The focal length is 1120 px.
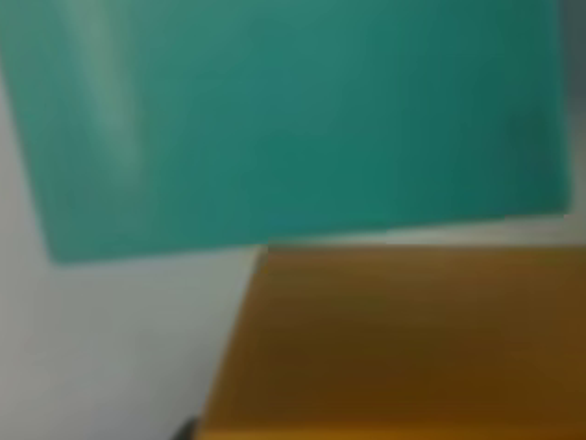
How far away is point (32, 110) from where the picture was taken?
0.093m

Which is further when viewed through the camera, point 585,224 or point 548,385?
point 585,224

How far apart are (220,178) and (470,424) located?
0.031 m

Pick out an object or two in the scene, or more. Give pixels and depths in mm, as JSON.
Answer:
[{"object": "orange cube", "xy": [451, 426], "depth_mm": 98}, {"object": "teal cube", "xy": [276, 0], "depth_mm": 88}]

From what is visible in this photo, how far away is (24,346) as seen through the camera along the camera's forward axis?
0.152 meters

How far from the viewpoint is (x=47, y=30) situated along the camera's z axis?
91 mm

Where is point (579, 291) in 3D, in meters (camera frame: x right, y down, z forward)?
(0.032, 0.008, 0.125)

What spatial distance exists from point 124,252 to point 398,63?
1.09 inches

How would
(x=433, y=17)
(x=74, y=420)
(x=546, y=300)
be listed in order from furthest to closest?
(x=74, y=420) > (x=546, y=300) > (x=433, y=17)

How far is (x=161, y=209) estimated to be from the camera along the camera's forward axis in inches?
3.71

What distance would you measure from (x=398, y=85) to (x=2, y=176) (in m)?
0.073

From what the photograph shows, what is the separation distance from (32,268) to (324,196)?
6.8 centimetres

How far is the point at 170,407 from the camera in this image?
0.152 metres

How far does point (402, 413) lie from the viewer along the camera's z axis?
0.330 feet

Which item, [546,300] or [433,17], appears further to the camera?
[546,300]

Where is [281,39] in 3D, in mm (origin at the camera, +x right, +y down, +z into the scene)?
(-1, -14, 89)

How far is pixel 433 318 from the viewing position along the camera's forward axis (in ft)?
0.384

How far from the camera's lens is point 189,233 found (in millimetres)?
95
